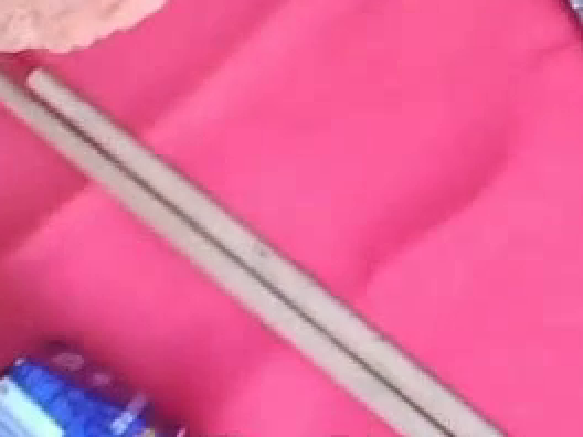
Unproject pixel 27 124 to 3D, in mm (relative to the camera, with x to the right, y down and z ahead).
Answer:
(-57, -20, 234)

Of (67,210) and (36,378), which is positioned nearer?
(36,378)

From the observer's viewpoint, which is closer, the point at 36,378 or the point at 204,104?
the point at 36,378

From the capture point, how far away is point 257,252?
0.235 m

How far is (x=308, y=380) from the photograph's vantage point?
236 millimetres

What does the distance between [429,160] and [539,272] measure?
34 millimetres

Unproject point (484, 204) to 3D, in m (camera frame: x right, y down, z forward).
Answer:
(0.042, -0.003, 0.237)

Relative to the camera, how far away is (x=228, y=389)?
0.236 meters

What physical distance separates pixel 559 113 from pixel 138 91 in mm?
91

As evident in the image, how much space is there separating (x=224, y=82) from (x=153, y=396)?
7.0cm

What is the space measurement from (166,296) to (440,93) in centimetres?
7.4

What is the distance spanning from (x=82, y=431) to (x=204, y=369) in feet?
0.147

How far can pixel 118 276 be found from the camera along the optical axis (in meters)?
0.236

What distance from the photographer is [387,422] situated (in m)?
0.236

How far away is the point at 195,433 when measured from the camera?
237 mm

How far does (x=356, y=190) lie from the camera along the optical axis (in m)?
0.236

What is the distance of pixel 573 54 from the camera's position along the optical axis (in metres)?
0.236

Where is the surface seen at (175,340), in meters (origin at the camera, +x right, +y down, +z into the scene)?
(-0.025, 0.027, 0.236)

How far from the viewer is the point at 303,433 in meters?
0.237
